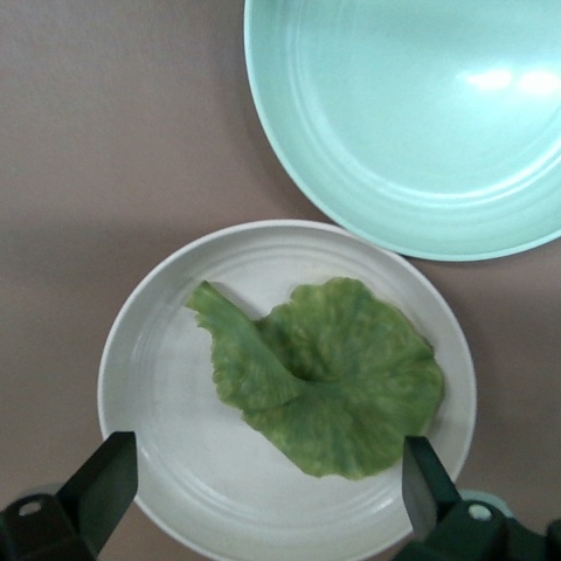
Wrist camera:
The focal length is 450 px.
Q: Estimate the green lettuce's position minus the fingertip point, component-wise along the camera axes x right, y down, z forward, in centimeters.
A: (2.8, -1.5, 7.4)
